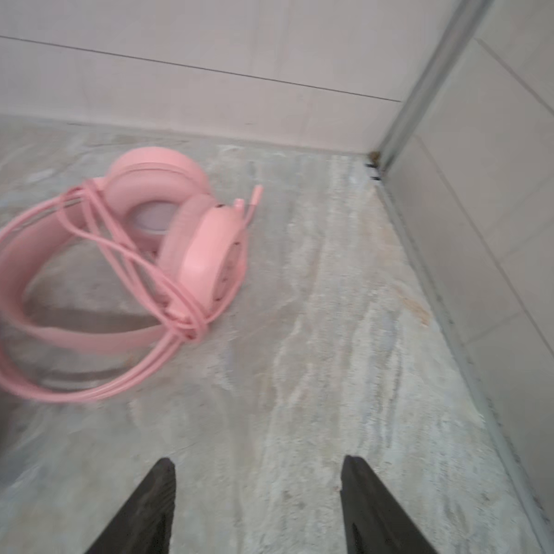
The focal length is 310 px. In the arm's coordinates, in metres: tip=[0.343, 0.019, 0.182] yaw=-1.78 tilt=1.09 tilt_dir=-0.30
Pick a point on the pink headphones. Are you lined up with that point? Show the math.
Pink headphones: at (189, 255)
Where the gripper would land, going straight down: (213, 509)
Offset right in the picture ≈ -0.035 m
Offset up in the picture ≈ 0.141 m
Picture right, in the arm's axes = (cos(yaw), sin(yaw)) = (cos(-1.78), sin(-1.78)) = (-0.208, -0.978)
Picture up, in the arm's axes = (-sin(yaw), cos(yaw)) = (0.978, -0.208)
Move = offset right × picture right + offset up × picture up = -0.035 × (-0.208, -0.978) + 0.141 × (0.978, -0.208) = (0.145, 0.005) m
New position = tip + move = (0.343, 0.019) + (0.145, 0.005) = (0.488, 0.024) m
Distance to move = √(0.145² + 0.005²) = 0.145 m
Lined up (within 0.02 m)? 0.145 ≥ 0.02, so no
